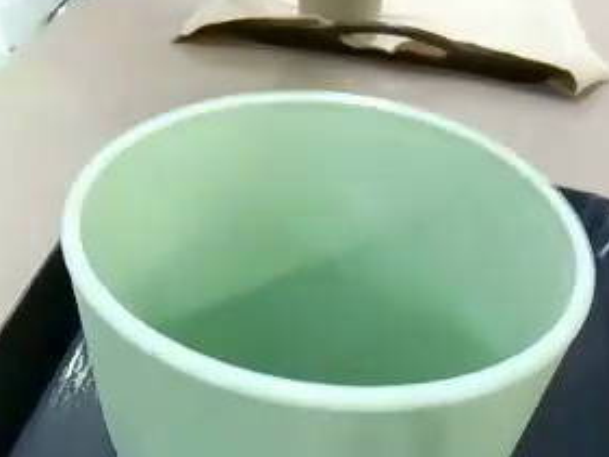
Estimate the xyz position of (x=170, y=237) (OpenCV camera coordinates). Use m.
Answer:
(-0.024, 0.001, 0.142)

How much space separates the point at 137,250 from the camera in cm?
13.5

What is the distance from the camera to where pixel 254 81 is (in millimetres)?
570

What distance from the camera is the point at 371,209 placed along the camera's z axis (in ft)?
0.496

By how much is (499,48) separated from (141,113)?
0.310 metres

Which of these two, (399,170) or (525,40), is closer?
(399,170)

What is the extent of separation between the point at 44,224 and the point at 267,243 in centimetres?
28.2

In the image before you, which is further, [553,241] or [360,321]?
[360,321]

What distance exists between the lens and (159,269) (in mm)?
142

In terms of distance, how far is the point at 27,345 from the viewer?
0.301 metres

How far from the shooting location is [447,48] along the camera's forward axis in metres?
0.593

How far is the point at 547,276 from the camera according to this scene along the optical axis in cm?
12.3

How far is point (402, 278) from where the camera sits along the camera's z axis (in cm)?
15.4

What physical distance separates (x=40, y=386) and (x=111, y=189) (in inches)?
8.08

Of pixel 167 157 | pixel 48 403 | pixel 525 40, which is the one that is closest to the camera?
pixel 167 157

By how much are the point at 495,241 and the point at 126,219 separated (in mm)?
64

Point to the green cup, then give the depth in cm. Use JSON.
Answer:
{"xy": [326, 408], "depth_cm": 9.0}

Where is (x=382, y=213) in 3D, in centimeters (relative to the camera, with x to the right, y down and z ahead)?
(1.5, -0.3, 15.1)
